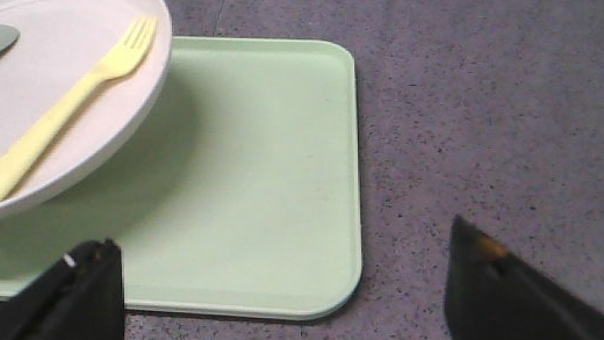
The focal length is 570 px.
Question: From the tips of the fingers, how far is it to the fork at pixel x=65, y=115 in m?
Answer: 0.299 m

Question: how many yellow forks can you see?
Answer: there is one yellow fork.

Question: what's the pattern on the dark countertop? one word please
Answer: speckled

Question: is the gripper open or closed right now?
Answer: it's open

